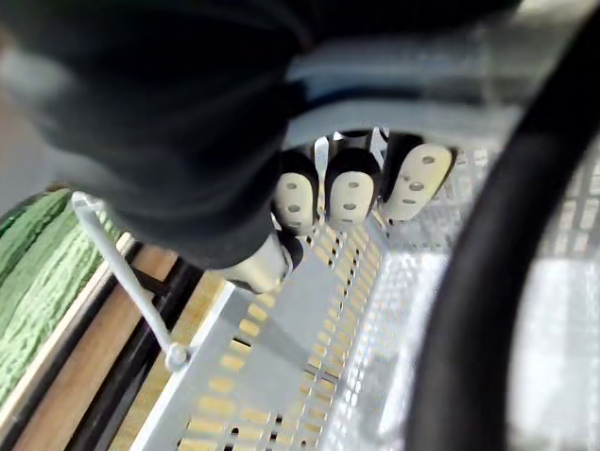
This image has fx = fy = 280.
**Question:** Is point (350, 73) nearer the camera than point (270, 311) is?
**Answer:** yes

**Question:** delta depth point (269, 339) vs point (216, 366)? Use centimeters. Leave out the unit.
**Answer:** 4.2

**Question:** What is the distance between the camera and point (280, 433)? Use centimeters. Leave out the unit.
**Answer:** 22.9

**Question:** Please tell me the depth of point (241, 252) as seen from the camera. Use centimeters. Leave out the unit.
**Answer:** 8.5

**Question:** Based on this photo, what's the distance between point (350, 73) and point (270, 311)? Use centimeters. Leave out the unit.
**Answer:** 19.9

